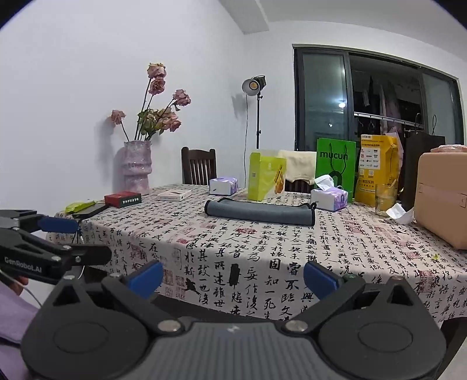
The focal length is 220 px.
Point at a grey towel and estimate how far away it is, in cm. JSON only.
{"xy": [226, 207], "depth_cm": 57.8}
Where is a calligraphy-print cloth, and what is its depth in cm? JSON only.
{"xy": [235, 267], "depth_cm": 35.9}
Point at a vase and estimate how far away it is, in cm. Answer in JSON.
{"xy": [137, 157], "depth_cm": 82.7}
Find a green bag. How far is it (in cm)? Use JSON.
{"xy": [334, 155], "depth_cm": 83.6}
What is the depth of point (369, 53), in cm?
167.3
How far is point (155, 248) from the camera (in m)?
0.417
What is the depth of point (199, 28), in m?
1.236
